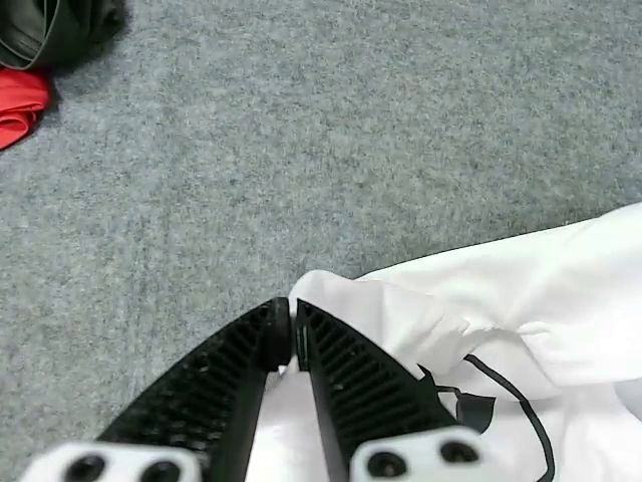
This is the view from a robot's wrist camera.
<question>Depth order question: does the white shirt at (523, 290) come after the dark shirt at (59, 25) going away from the camera? Write 1 for yes and 0 for no.</question>
<answer>0</answer>
<question>farther from camera: the spot at (76, 180) or the spot at (118, 448)?</question>
<answer>spot at (76, 180)</answer>
<question>Give me the range from the camera to the spot at (115, 359). (Unit: cm) Leave out the unit.</question>
<answer>24.9</answer>
<question>Need to know if the spot at (483, 226) is further from the camera than the spot at (580, 366). Write 1 for yes and 0 for no.</question>
<answer>1</answer>
